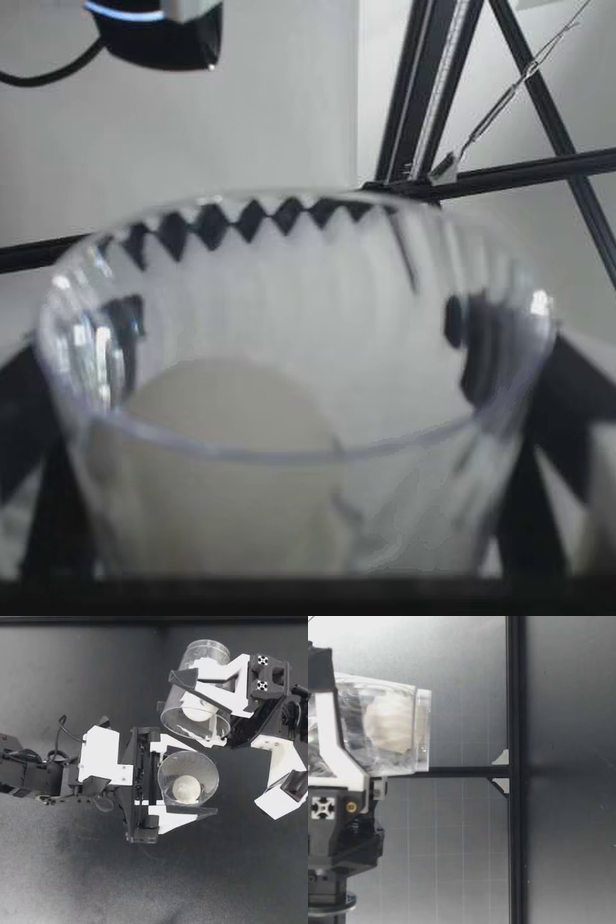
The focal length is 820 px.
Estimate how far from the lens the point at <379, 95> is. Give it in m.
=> 1.07 m.
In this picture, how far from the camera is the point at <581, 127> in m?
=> 1.45 m.
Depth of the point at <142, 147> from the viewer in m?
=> 0.85 m.
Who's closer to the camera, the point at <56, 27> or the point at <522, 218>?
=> The point at <56, 27>.
